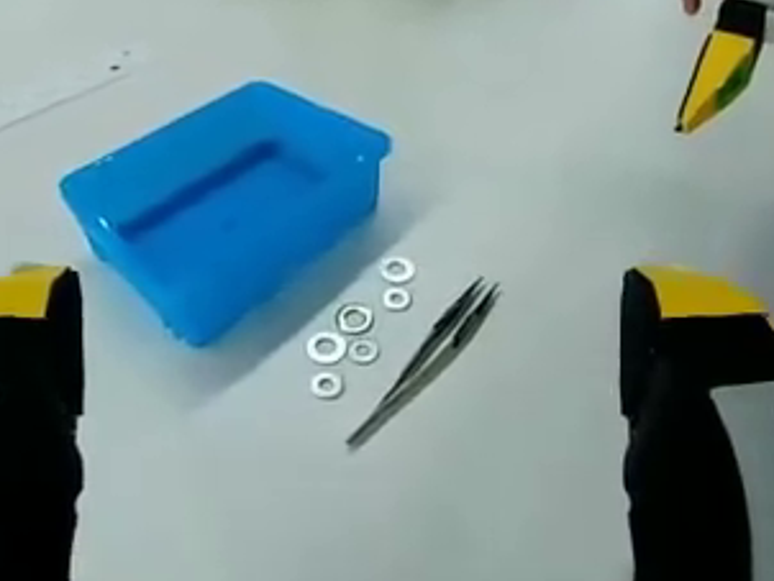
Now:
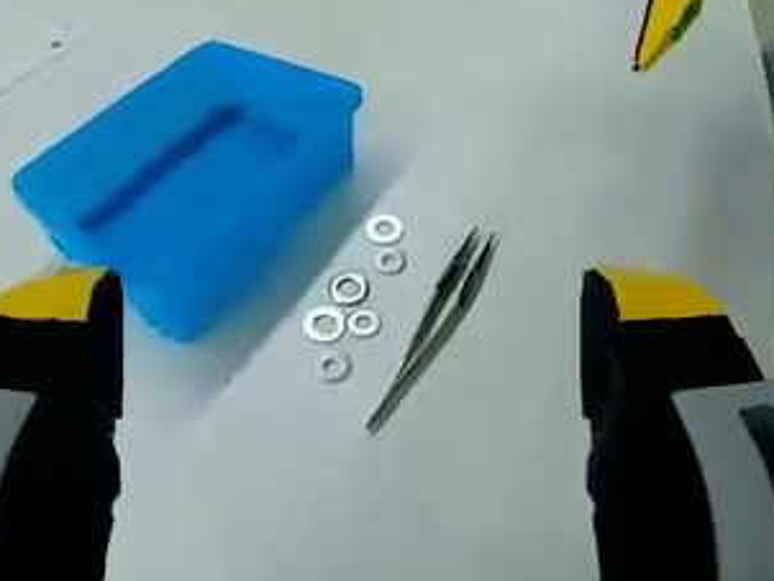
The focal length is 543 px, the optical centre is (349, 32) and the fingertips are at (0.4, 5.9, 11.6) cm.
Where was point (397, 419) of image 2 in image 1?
[379, 439]
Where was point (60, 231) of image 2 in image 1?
[99, 234]
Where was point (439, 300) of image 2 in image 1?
[435, 339]
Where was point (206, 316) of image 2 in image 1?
[220, 325]
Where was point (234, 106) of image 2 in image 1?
[272, 142]
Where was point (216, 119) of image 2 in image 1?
[254, 152]
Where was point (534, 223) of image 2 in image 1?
[541, 279]
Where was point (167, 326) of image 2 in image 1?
[183, 330]
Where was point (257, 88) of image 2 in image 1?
[295, 128]
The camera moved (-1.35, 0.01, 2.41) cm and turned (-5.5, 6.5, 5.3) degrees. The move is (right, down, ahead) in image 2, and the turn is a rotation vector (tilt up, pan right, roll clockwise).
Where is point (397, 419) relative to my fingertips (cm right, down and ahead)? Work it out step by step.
Same point in image 1: (379, 439)
Lens distortion: too large to triangulate
Depth ≈ 17.9 cm
Right of the camera ≈ 1.9 cm
Down from the camera ≈ 15.8 cm
Offset = (right, down, depth) - fingertips = (1.9, 15.8, 17.9) - (0.4, 5.9, 11.6) = (1.5, 9.9, 6.3) cm
Would the fingertips close on that exact spot? no
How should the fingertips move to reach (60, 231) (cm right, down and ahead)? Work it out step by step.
Same point in image 1: (99, 234)
Lens distortion: too large to triangulate
Depth ≈ 20.9 cm
Right of the camera ≈ -13.1 cm
Down from the camera ≈ 9.1 cm
Offset = (right, down, depth) - fingertips = (-13.1, 9.1, 20.9) - (0.4, 5.9, 11.6) = (-13.5, 3.2, 9.3) cm
Would the fingertips close on that exact spot? no
